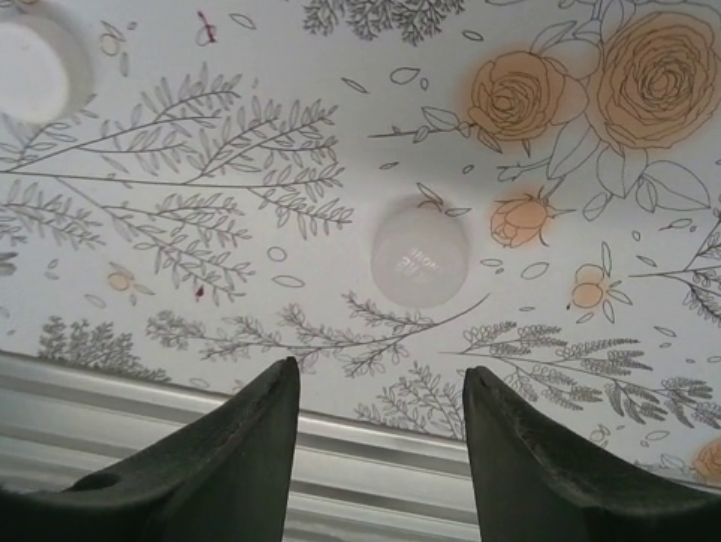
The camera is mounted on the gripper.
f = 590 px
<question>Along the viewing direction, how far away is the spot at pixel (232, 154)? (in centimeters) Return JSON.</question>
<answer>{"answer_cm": 19.5}</answer>
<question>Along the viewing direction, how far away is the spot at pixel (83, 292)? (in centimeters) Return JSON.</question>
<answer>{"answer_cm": 22.7}</answer>
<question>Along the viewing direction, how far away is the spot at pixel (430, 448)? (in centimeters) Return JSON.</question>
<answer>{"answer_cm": 24.6}</answer>
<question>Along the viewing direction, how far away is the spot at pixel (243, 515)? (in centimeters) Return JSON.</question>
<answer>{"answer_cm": 9.1}</answer>
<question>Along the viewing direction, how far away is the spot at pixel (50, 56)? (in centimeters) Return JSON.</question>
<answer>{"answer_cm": 17.8}</answer>
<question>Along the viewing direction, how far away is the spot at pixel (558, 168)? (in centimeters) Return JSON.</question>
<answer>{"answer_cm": 18.5}</answer>
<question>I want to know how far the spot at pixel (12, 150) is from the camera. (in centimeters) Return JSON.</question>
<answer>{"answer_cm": 20.3}</answer>
